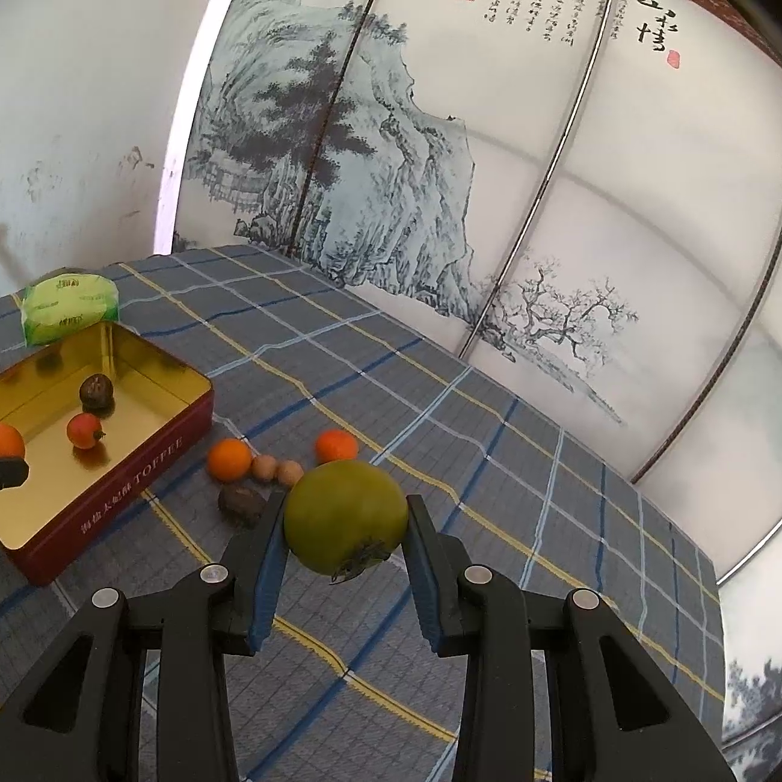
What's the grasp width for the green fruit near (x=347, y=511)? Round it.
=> approximately 4 centimetres
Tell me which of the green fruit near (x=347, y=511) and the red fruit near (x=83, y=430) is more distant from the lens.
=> the red fruit
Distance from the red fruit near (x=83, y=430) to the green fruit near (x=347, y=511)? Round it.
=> approximately 28 centimetres
